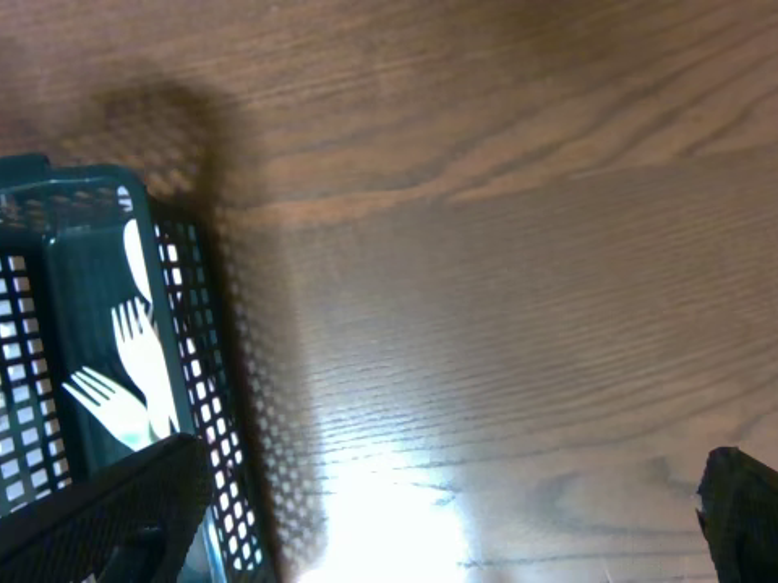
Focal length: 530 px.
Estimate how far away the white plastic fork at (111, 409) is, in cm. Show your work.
Real size ≈ 2.5 cm
Edges: (99, 422), (127, 392)
Size in the image = √((127 − 99)² + (422 − 392)²) = 41 px
Distance from the camera = focal length × real size / size in the image = 530 × 2.5 / 41 = 32.3 cm
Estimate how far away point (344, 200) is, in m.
0.32
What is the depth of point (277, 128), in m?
0.32
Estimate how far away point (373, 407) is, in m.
0.33
